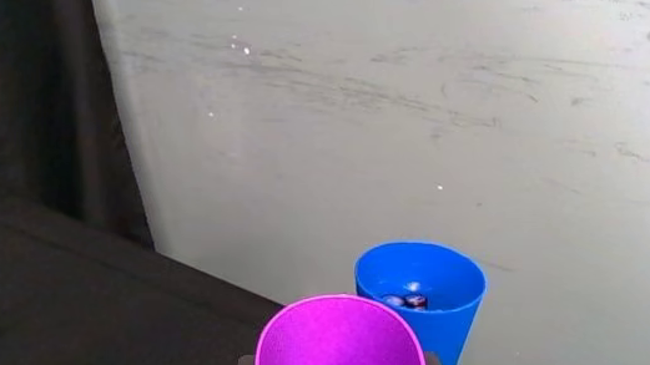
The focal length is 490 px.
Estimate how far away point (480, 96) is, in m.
0.57
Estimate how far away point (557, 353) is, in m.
0.64
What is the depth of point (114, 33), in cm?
88.0
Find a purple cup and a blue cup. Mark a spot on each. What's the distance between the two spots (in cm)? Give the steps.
Purple cup: pixel (341, 360), depth ≈ 17.0 cm
Blue cup: pixel (416, 270), depth ≈ 27.0 cm
Gap in the image plane ≈ 5.3 cm
Depth gap = 27.0 - 17.0 = 10.0 cm
Total distance = √(gap in the image plane² + depth gap²) = √(5.3² + 10.0²) = 11.3 cm
